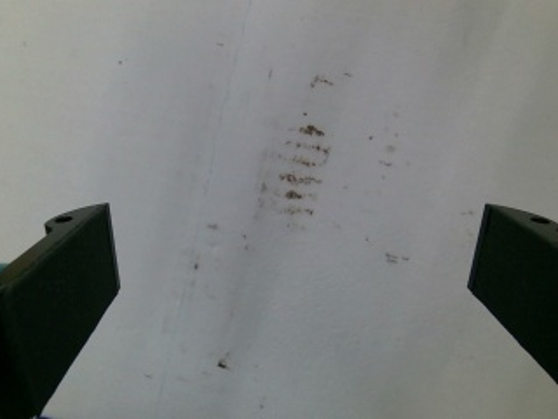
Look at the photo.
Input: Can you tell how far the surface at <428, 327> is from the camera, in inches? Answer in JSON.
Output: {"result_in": 10.7}
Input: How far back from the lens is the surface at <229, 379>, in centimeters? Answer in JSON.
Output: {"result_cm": 27.8}
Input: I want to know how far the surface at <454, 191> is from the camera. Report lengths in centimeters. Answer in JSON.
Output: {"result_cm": 26.1}
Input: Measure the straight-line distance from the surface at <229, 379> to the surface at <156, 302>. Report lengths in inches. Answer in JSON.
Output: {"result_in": 3.1}
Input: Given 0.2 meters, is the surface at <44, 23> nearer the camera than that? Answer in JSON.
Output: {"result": false}
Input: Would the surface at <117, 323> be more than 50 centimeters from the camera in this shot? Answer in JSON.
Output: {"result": false}
